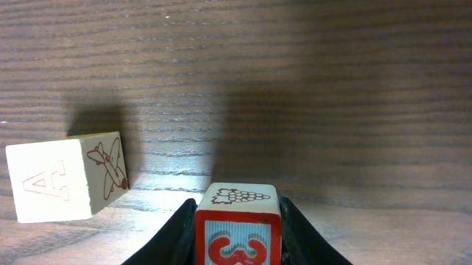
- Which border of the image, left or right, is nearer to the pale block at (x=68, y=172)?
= left
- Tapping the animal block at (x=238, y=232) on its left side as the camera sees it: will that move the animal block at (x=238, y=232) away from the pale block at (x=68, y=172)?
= yes
